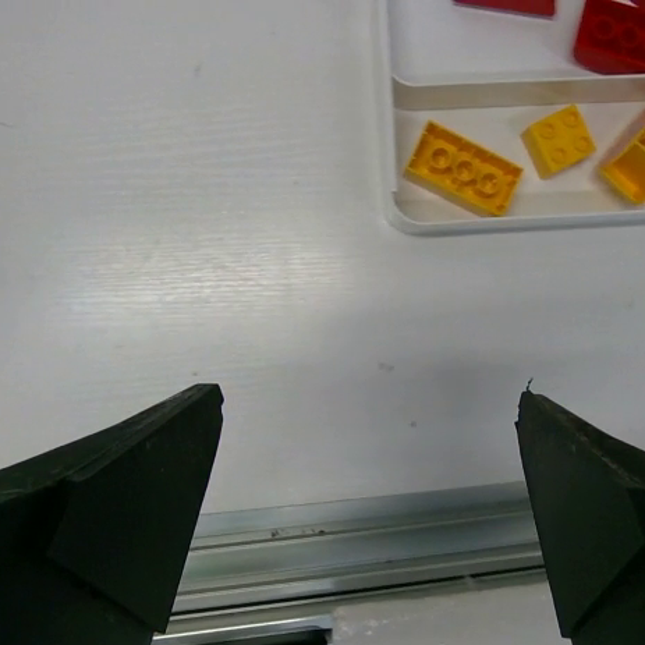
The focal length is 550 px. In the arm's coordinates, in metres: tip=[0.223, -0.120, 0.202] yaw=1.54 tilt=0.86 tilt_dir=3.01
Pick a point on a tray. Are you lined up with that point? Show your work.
Tray: at (452, 70)
Spot straight below the gripper: (346, 356)
Gap right in the picture ≈ 0.064 m
Gap up in the picture ≈ 0.175 m
Picture right, in the arm's axes = (cos(yaw), sin(yaw)) = (cos(1.54), sin(1.54)) = (0.031, 1.000)
Picture up, in the arm's axes = (-sin(yaw), cos(yaw)) = (-1.000, 0.031)
Move = gap right · picture right + gap up · picture up = 0.064 · (0.031, 1.000) + 0.175 · (-1.000, 0.031) = (-0.173, 0.069) m
Goal = tip + move = (0.223, -0.120) + (-0.173, 0.069) = (0.050, -0.051) m
Distance to move = √((-0.173)² + 0.069²) = 0.186 m
Lined up (within 0.02 m)? 0.186 ≥ 0.02, so no
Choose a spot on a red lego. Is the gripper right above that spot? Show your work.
Red lego: at (622, 38)
Spot straight below the gripper: (346, 356)
Gap right in the picture ≈ 0.160 m
Gap up in the picture ≈ 0.189 m
Picture right, in the arm's axes = (cos(yaw), sin(yaw)) = (cos(1.54), sin(1.54)) = (0.031, 1.000)
Picture up, in the arm's axes = (-sin(yaw), cos(yaw)) = (-1.000, 0.031)
Move = gap right · picture right + gap up · picture up = 0.160 · (0.031, 1.000) + 0.189 · (-1.000, 0.031) = (-0.184, 0.166) m
Goal = tip + move = (0.223, -0.120) + (-0.184, 0.166) = (0.039, 0.046) m
Distance to move = √((-0.184)² + 0.166²) = 0.248 m
Lined up (within 0.02 m)? 0.248 ≥ 0.02, so no
